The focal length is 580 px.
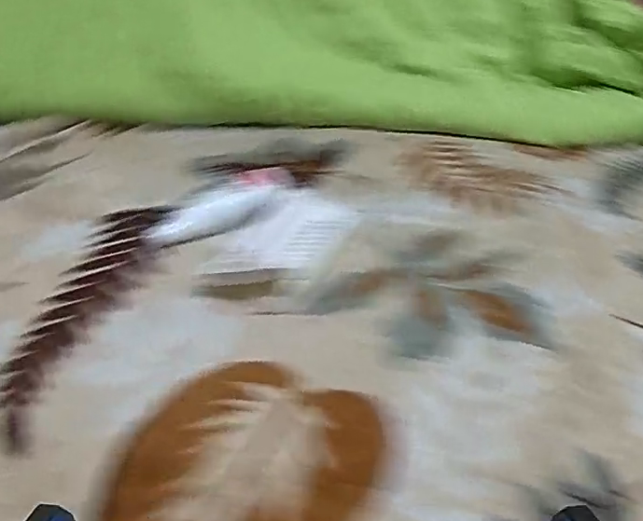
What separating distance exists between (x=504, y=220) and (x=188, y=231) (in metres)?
0.239

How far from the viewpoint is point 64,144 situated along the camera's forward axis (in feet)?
1.659

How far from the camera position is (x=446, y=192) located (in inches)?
18.71

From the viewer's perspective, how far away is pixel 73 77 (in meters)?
0.525

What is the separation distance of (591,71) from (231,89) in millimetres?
443

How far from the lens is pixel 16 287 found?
0.316 metres

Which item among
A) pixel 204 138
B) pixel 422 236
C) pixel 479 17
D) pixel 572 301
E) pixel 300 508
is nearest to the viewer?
pixel 300 508

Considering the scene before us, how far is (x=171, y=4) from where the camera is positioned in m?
0.554

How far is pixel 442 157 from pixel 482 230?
13.8cm

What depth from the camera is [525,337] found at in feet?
1.055

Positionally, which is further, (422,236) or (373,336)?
(422,236)

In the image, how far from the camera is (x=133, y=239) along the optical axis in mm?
378

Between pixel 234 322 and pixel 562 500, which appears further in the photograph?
pixel 234 322

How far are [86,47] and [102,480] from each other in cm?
47.0

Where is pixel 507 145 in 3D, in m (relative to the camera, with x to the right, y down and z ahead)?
(0.196, -0.126, 0.582)

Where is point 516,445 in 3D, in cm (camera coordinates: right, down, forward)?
(9.3, 8.5, 24.9)

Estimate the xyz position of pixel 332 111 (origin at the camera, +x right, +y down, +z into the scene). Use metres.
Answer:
(0.011, -0.151, 0.566)

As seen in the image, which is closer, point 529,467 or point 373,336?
point 529,467

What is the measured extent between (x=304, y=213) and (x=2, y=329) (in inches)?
8.28

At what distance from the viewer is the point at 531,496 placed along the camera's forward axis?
0.224m

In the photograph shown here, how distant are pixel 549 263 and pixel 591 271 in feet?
0.113

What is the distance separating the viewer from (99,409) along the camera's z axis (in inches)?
9.83

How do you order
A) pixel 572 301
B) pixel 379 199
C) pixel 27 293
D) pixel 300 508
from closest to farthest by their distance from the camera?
pixel 300 508 < pixel 27 293 < pixel 572 301 < pixel 379 199
